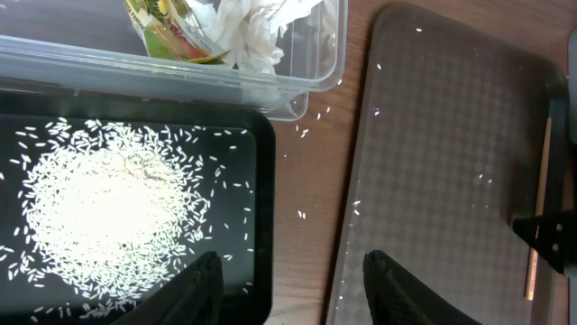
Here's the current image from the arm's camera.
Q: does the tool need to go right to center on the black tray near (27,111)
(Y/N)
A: N
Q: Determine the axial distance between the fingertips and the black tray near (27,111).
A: 6.2 inches
